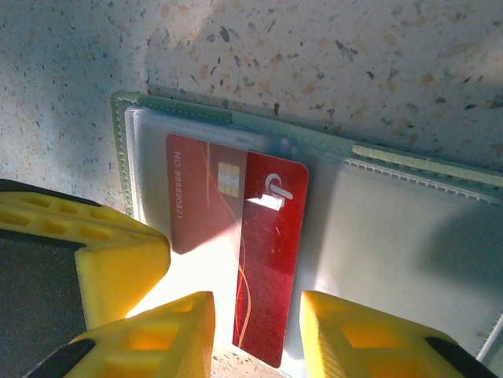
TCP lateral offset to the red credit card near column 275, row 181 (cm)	right 0.5
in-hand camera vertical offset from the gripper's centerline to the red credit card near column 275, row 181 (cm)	up 3.4
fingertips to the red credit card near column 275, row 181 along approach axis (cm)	1.6
